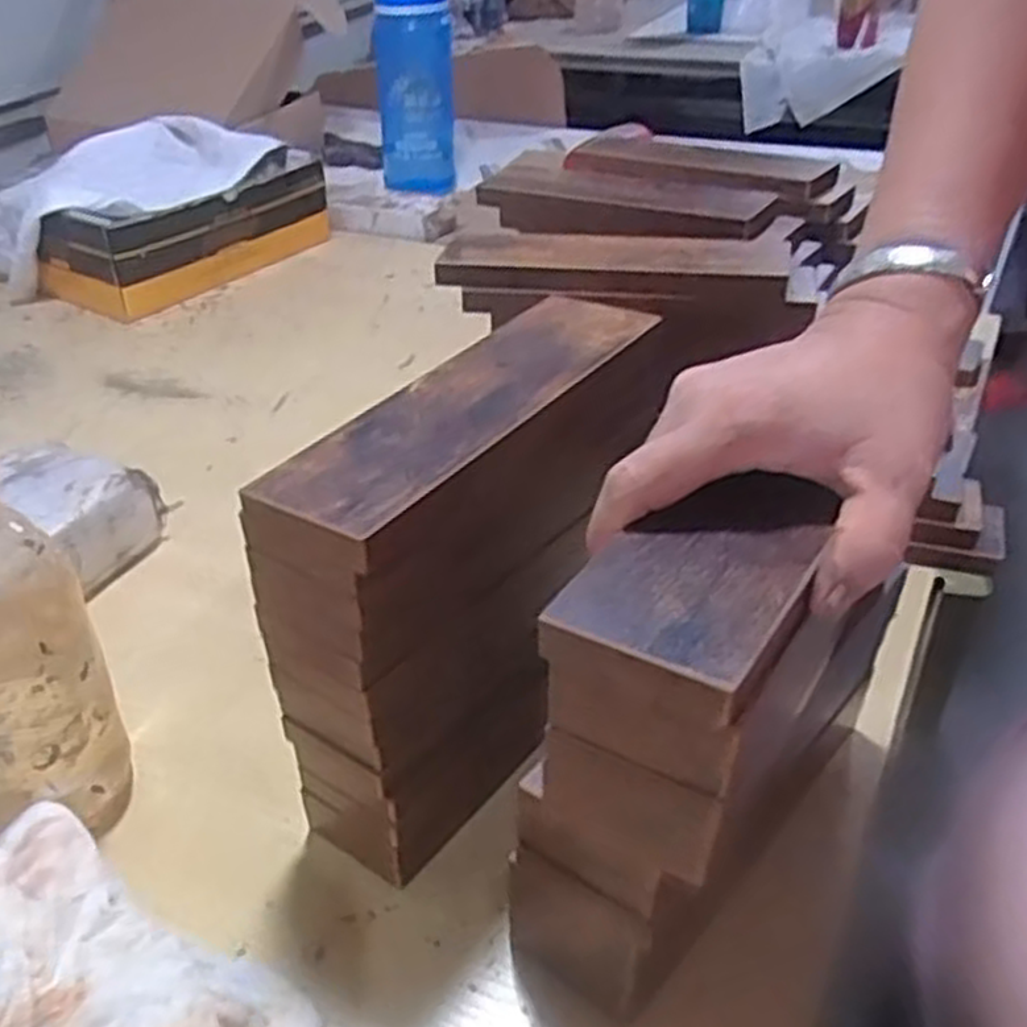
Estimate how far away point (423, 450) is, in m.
0.388
